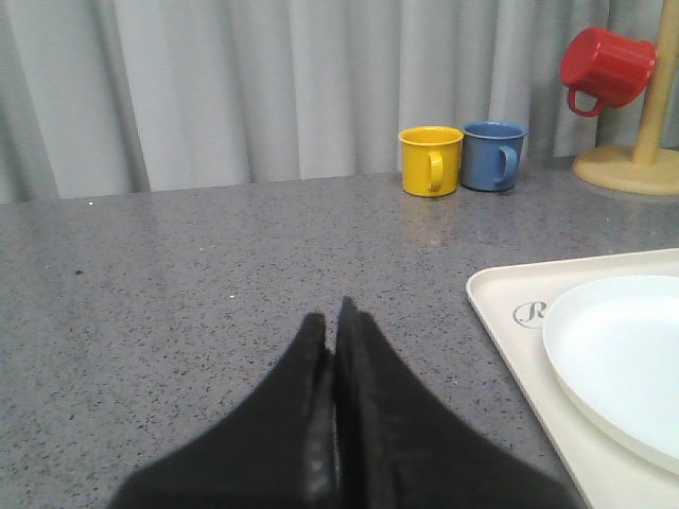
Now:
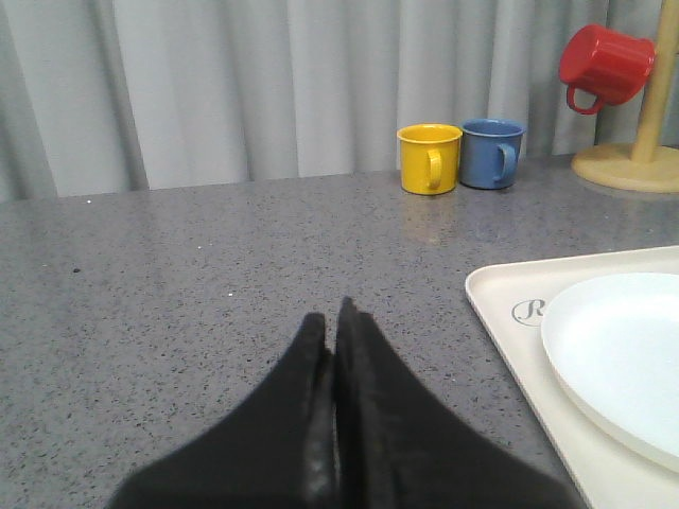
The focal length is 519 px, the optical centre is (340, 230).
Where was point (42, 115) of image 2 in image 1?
[45, 117]
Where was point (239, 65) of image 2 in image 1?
[240, 67]
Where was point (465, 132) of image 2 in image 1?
[466, 134]
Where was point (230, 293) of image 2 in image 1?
[232, 295]
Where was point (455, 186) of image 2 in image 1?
[456, 188]
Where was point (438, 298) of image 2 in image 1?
[440, 300]
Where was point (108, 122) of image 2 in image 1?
[110, 124]
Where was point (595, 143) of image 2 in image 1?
[596, 145]
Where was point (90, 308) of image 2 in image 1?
[92, 309]
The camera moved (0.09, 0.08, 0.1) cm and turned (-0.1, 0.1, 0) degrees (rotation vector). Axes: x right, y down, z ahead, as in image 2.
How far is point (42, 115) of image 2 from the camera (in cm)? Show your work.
Same point in image 1: (45, 117)
Lens distortion: small
Without the rotation = (45, 117) rotated by (0.1, -0.1, 0) degrees = (44, 116)
Disparity in x = 44 − 42 = 2 px, too small to triangulate
Depth by eye ≈ 63.9 cm
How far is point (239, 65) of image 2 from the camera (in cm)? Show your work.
Same point in image 1: (240, 67)
Lens distortion: small
Without the rotation = (240, 67) rotated by (0.1, -0.1, 0) degrees = (239, 66)
Disparity in y = 66 − 65 = 1 px, too small to triangulate
Depth by eye ≈ 65.2 cm
